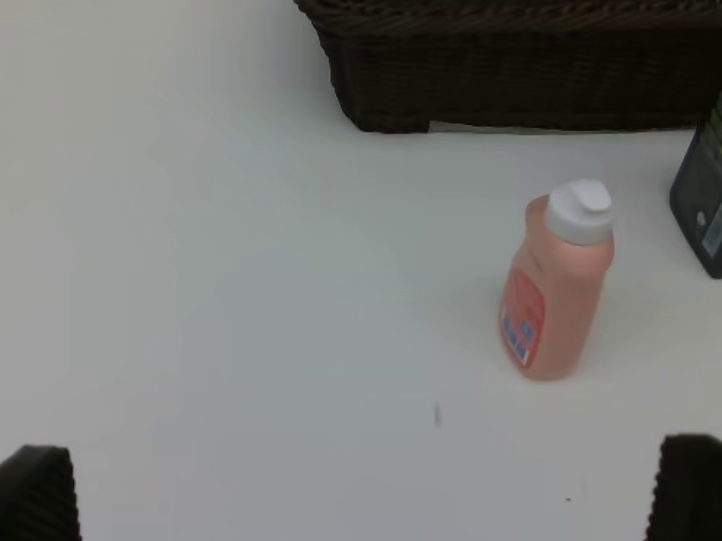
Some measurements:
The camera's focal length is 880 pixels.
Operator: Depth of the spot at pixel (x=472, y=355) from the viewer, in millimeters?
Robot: 455
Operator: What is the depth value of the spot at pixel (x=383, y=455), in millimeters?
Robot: 417
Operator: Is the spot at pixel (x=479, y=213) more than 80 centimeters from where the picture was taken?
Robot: No
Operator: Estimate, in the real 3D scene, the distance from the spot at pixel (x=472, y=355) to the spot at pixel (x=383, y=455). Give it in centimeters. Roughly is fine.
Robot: 7
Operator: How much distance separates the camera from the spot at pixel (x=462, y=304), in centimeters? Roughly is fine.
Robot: 48
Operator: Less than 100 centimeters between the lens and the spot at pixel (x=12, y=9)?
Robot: Yes
